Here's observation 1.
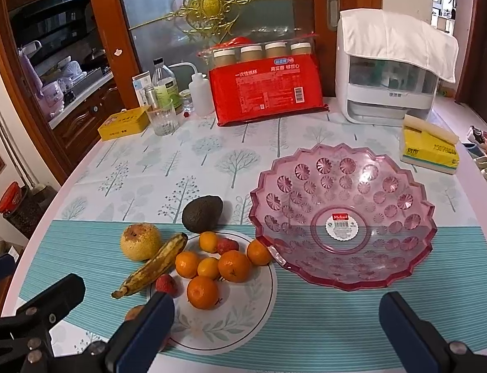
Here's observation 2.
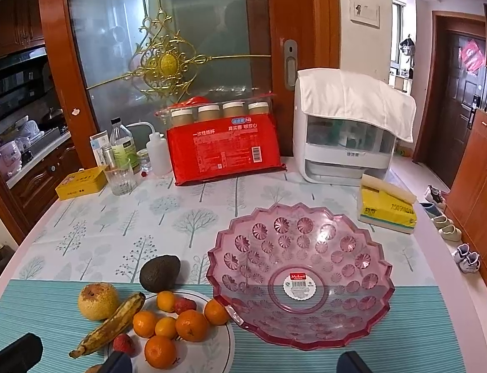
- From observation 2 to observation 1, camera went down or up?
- Down
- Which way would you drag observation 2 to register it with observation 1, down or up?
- Up
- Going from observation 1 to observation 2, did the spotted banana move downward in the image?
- Yes
